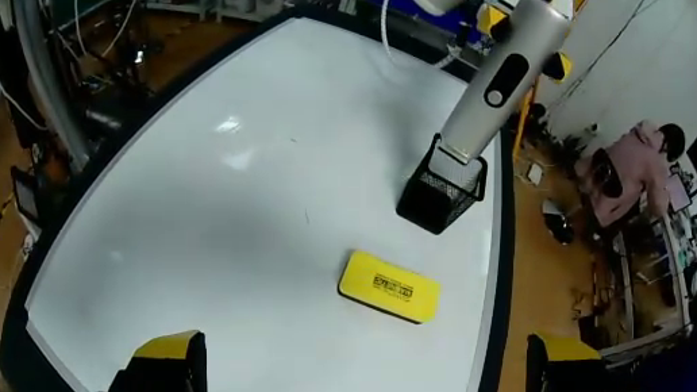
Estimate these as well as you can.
The eraser has a width of 5cm.
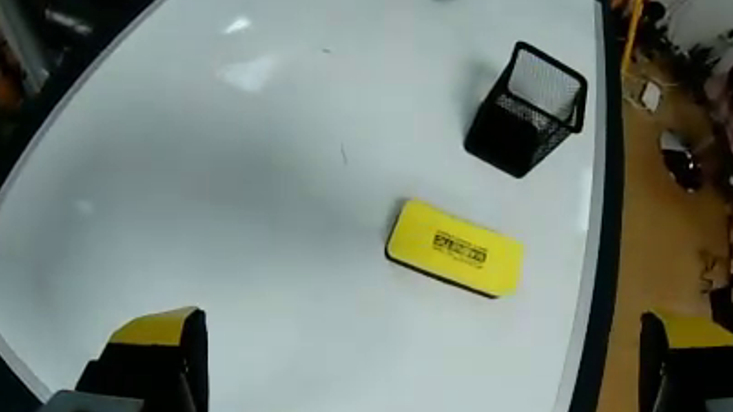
The holder has a width of 8cm.
